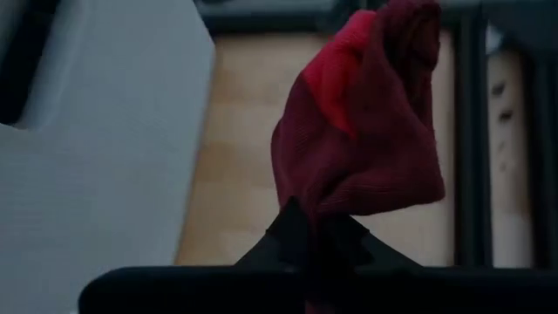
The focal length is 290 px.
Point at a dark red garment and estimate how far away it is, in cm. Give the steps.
Pixel: (355, 158)
Edge pixels: (283, 113), (431, 110)
Apparent size = √((431 − 283)² + (113 − 110)²) = 148 px
True size ≈ 5.2 cm
Distance from the camera = focal length × true size ÷ apparent size = 290 × 5.2 ÷ 148 = 10.2 cm
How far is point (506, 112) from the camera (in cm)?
23.9
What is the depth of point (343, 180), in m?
0.095
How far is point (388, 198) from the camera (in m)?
0.089
